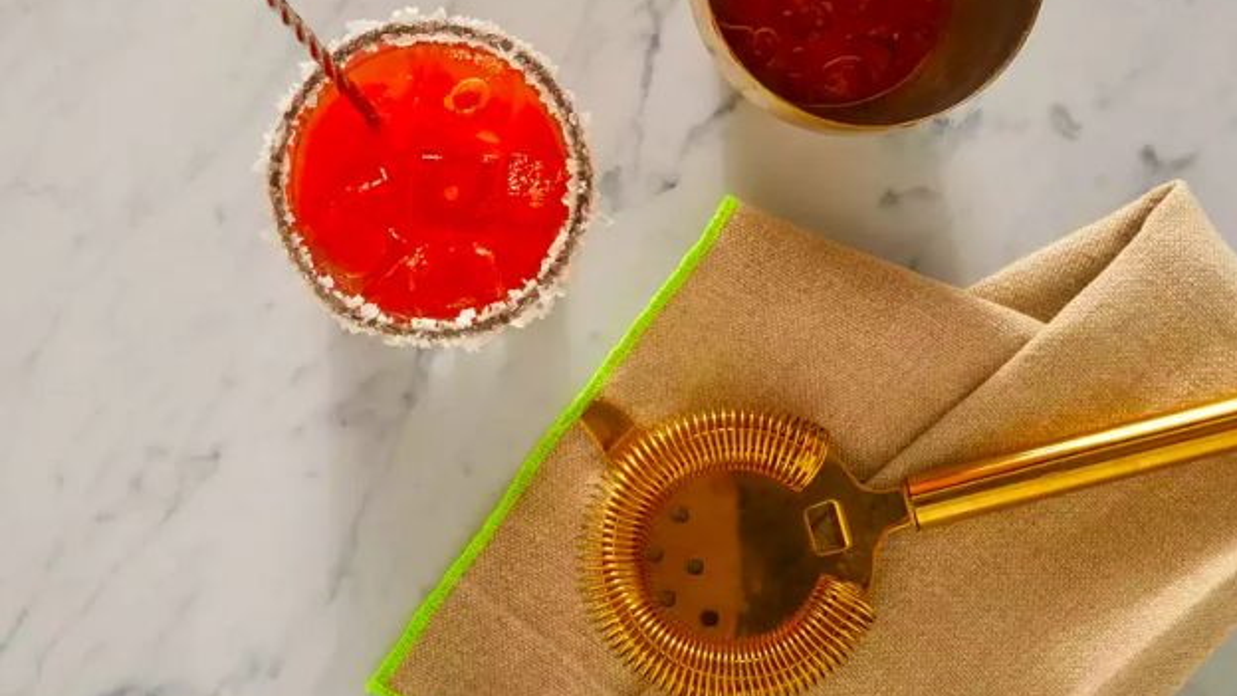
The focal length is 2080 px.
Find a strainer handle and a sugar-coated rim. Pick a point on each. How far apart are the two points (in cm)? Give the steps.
Strainer handle: pixel (1095, 457), depth ≈ 56.5 cm
Sugar-coated rim: pixel (560, 248), depth ≈ 53.1 cm
Offset across the image ≈ 15.4 cm
Depth offset = 56.5 - 53.1 = 3.4 cm
Distance = √(offset across the image² + depth offset²) = √(15.4² + 3.4²) = 15.8 cm
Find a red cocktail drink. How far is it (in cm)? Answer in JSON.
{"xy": [433, 181], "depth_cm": 53.1}
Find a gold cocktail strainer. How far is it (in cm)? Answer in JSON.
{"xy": [803, 538], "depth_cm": 56.4}
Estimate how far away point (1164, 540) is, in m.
0.573
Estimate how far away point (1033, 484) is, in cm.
56.4
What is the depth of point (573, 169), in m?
0.534
